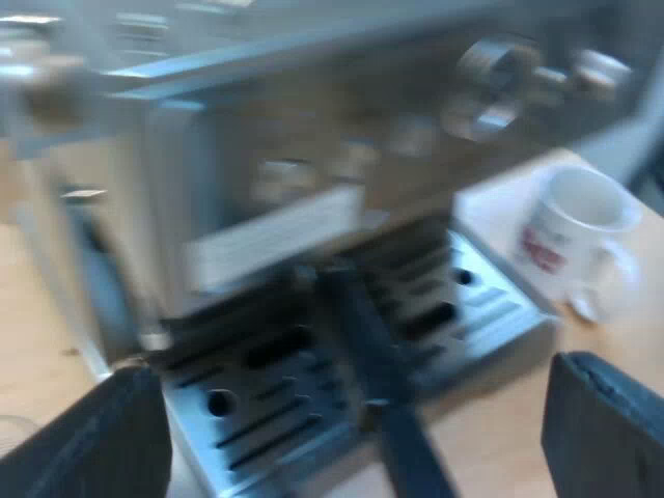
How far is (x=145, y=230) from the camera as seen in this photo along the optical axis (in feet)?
0.668

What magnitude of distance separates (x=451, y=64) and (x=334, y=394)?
24.5 centimetres

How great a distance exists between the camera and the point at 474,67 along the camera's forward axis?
0.778 feet

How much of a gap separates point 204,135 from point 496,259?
382mm

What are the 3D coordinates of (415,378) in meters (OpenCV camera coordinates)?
(0.051, 0.077, 0.429)

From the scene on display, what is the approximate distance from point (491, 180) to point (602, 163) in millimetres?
1271

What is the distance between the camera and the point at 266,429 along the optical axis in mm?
389

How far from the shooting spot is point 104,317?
37.8 centimetres

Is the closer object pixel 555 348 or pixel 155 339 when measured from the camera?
pixel 155 339

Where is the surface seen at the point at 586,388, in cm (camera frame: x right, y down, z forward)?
(3.9, 2.0, 10.0)

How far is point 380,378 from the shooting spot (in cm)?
25.5

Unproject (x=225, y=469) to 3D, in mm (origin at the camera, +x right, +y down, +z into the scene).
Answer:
(-67, 120, 369)

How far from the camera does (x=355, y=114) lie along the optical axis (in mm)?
214

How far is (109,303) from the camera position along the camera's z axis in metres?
0.371

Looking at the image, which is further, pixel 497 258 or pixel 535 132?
pixel 497 258

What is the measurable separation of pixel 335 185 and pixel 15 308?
0.367 meters

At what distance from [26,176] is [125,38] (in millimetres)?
233

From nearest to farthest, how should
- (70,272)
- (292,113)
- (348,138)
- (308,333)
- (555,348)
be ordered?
1. (292,113)
2. (348,138)
3. (70,272)
4. (308,333)
5. (555,348)

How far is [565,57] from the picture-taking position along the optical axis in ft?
0.887

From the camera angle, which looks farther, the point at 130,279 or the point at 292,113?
the point at 130,279

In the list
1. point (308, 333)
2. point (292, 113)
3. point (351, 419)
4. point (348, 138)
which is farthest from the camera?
point (308, 333)

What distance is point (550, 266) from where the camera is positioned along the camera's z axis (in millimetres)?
548

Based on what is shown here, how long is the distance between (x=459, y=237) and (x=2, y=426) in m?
0.370
